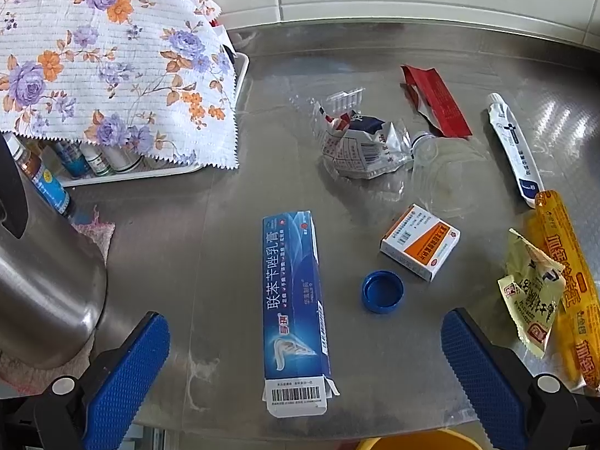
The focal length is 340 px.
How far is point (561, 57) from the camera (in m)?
0.449
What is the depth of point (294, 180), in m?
0.331
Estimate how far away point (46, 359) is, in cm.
21.3
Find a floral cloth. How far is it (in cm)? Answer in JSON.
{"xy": [87, 43], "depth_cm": 27.3}
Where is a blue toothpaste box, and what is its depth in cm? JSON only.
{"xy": [294, 302], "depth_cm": 23.0}
